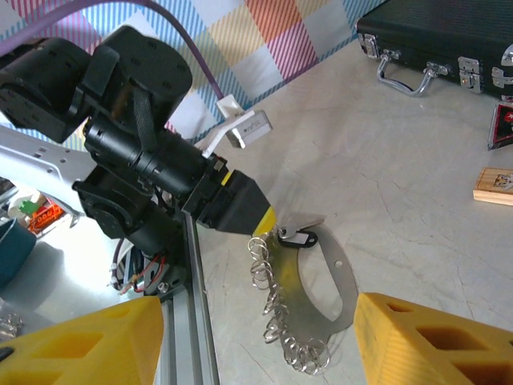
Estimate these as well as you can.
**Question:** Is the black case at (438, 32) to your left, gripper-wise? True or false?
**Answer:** False.

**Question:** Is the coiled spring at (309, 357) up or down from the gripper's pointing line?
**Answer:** Move the gripper down.

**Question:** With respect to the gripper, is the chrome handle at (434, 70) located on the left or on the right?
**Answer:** Right, that's it.

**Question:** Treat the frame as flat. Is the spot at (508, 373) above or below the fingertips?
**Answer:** The spot at (508, 373) appears below the fingertips in the frame.

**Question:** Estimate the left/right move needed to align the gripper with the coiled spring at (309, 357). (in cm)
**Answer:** Approximately 4.5 centimetres right.

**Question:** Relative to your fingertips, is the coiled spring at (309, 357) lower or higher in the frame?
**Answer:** The coiled spring at (309, 357) is lower in the frame.

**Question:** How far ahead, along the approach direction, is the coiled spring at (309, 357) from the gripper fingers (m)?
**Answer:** That'd be 0.108 metres.

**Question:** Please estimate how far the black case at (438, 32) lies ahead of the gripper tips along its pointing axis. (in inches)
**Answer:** Something like 13.7 inches.

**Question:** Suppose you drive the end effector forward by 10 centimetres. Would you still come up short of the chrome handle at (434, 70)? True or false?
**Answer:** True.

